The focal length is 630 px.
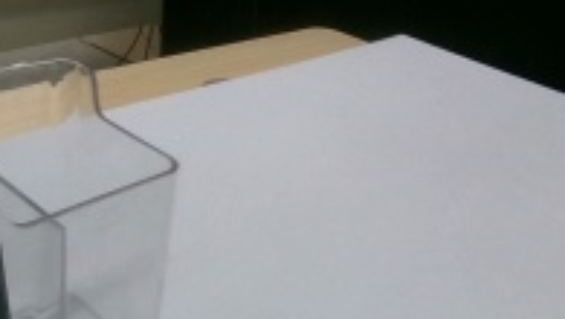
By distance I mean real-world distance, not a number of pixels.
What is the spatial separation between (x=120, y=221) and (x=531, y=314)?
0.212 meters

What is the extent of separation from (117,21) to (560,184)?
1.665 meters

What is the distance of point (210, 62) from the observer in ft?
1.924

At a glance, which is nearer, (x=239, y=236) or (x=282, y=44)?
(x=239, y=236)

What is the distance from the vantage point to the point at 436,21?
1.401 m

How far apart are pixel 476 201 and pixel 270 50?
1.037 ft

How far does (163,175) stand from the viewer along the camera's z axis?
18.4 centimetres

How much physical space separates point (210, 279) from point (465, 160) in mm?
230

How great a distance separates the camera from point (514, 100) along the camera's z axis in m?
0.569

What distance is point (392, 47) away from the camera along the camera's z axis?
64.9 cm

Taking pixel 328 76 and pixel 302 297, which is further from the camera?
pixel 328 76

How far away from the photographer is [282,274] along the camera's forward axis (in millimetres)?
293

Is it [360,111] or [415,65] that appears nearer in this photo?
[360,111]

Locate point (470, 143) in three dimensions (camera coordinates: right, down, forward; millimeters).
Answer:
(137, -11, 467)

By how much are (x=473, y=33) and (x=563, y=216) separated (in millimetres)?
1031

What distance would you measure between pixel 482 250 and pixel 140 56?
6.183 ft

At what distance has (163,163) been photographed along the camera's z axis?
0.193 m

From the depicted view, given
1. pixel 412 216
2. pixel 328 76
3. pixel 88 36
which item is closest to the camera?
pixel 412 216

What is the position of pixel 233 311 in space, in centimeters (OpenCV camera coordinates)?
(-2.1, 6.4, 26.4)

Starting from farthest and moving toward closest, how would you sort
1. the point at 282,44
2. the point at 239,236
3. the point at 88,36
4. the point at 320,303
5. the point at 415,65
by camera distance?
the point at 88,36
the point at 282,44
the point at 415,65
the point at 239,236
the point at 320,303

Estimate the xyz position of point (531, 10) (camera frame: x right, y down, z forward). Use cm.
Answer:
(48.4, -29.0, 125.9)

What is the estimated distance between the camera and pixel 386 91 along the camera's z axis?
536 millimetres

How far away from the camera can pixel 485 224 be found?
366mm
